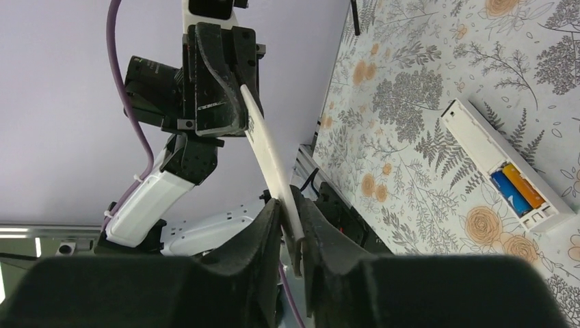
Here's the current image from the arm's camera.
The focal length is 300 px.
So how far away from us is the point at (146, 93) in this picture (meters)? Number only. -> 0.322
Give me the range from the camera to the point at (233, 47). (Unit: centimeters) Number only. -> 26.2
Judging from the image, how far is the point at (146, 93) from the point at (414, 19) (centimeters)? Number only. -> 38.1
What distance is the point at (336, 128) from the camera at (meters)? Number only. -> 0.636
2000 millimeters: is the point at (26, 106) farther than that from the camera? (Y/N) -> N
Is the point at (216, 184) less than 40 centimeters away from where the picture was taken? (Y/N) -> N
